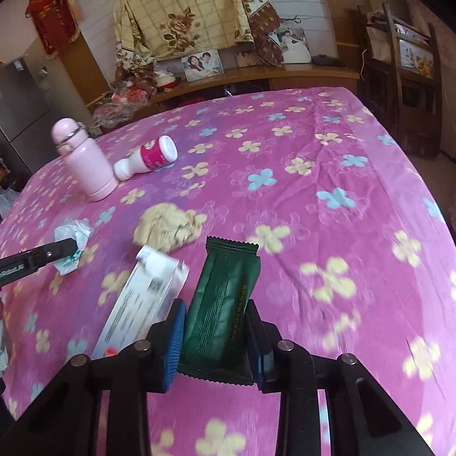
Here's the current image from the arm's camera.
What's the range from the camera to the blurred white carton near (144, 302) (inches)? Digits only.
7.0
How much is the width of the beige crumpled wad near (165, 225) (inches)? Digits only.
2.5
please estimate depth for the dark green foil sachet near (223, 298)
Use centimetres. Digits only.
11.5
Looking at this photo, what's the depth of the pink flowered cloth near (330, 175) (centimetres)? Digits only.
22.5
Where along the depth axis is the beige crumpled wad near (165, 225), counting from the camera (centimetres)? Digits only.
20.0
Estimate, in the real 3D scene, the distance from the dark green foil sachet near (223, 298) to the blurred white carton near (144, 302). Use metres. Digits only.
0.091
